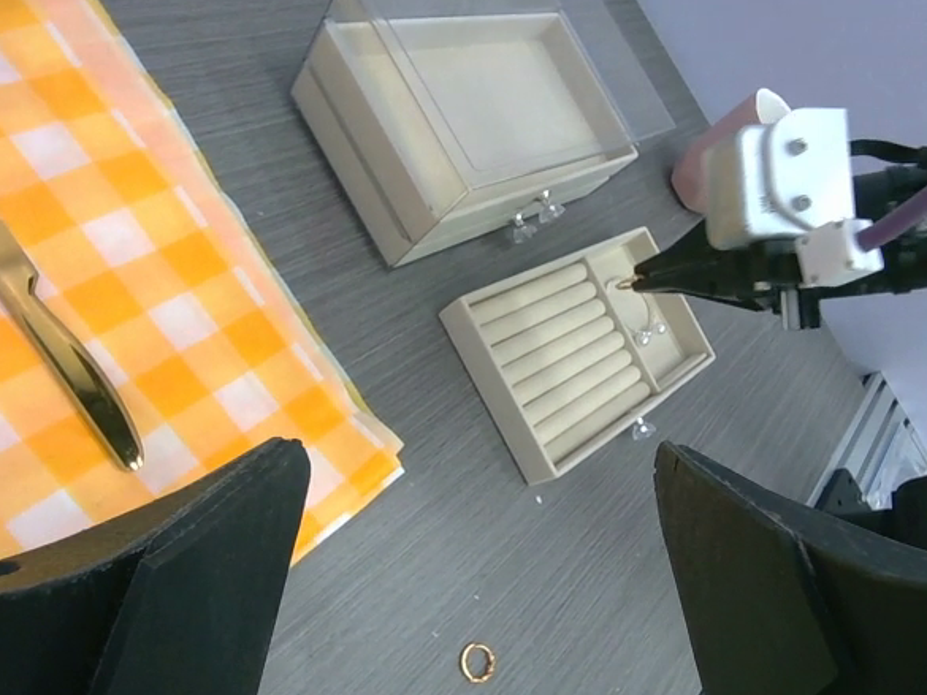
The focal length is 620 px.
1. To grab the orange checked cloth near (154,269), do I steer left or right?
left
2. The gold knife — depth, in millimeters? Just the number.
283
3. If the end effector travels 350 millimeters straight along where it's pointed, does it stop short of the orange checked cloth?
Nope.
4. Is the gold knife right of the gripper or left of it?
left
